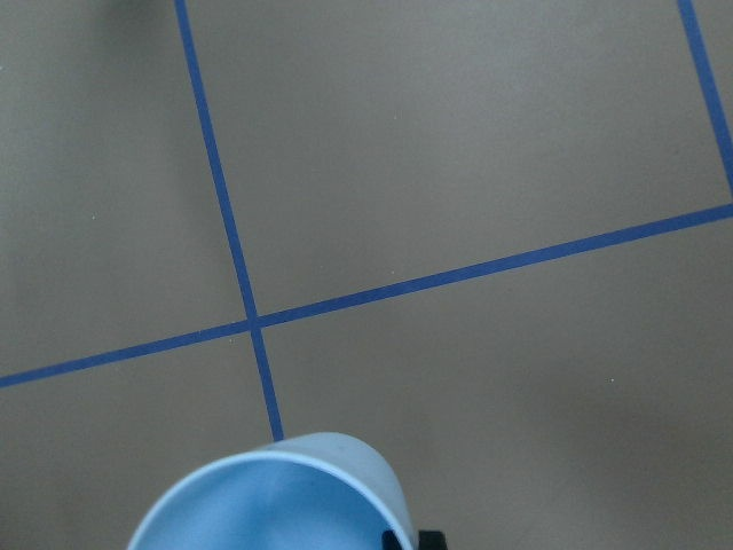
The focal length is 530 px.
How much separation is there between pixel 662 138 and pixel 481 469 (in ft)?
0.951

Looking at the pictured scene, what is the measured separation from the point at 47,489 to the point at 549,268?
1.636 ft

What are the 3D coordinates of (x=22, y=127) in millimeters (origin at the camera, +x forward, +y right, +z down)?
(510, -334, -141)

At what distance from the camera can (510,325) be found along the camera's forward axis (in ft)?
1.368

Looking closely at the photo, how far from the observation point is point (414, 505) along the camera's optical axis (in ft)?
1.409

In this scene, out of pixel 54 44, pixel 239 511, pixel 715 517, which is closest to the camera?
pixel 239 511

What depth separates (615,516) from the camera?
399 mm

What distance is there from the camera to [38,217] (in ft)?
1.656

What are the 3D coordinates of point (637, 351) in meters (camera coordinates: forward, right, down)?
(0.397, 0.204, 0.059)

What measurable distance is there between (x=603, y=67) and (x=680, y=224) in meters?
0.133

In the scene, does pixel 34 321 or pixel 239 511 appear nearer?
pixel 239 511

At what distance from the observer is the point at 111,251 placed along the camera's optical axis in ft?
1.603

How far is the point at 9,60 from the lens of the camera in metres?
0.514

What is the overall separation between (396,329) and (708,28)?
328 mm

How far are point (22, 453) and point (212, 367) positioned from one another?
0.217 meters

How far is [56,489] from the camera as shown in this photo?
497 mm

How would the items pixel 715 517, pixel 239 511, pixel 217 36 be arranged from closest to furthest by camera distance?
pixel 239 511 → pixel 715 517 → pixel 217 36

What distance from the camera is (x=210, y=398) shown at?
0.467 metres

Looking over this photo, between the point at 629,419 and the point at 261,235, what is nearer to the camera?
the point at 629,419

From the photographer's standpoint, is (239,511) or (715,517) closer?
(239,511)

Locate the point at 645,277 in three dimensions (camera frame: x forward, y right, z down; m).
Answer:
(0.397, 0.210, 0.004)

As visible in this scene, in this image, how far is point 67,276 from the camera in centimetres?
49.8

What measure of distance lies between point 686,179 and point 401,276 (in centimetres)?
22.6
